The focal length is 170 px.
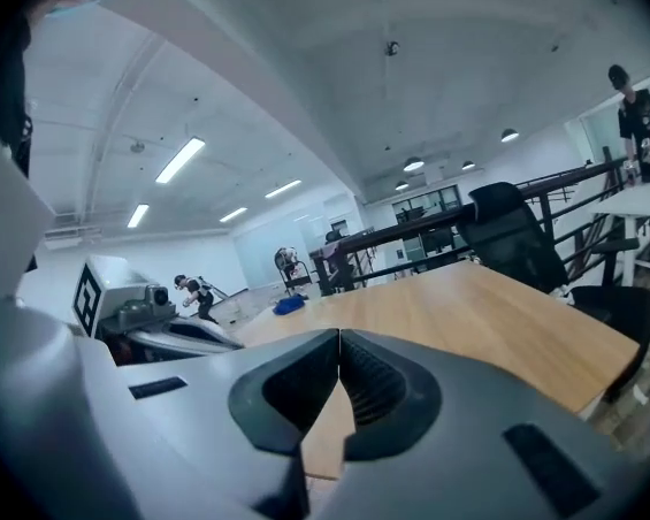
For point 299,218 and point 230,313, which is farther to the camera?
point 299,218

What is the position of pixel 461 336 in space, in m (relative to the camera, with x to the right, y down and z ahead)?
(0.330, 0.195, 0.341)

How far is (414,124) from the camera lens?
351.7cm

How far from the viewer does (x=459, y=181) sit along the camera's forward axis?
206.92 inches

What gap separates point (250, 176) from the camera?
4931 millimetres

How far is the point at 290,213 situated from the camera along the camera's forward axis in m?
6.09

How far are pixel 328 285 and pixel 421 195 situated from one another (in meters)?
6.66

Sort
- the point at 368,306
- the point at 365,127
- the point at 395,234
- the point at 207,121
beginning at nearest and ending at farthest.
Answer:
the point at 368,306
the point at 395,234
the point at 207,121
the point at 365,127

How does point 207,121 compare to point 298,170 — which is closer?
point 207,121

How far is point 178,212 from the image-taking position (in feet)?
15.98

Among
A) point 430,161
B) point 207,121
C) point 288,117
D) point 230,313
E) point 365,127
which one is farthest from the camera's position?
point 430,161

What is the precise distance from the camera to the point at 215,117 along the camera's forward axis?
230.7cm

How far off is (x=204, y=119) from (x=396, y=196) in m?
6.40

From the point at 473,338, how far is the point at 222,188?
6.37m

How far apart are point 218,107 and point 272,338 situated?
3.60 metres

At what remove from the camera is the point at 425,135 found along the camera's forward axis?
156.79 inches

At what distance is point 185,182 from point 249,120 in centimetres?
260.0

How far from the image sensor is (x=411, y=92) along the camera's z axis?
7.967 ft

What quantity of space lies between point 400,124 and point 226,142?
14.057 ft

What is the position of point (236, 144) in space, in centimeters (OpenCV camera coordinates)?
(-208.1, -259.8, 330.7)

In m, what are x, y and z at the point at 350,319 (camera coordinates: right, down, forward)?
(0.095, 0.229, 0.653)

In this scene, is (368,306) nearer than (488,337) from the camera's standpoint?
No

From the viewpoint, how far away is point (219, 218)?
6.24 meters
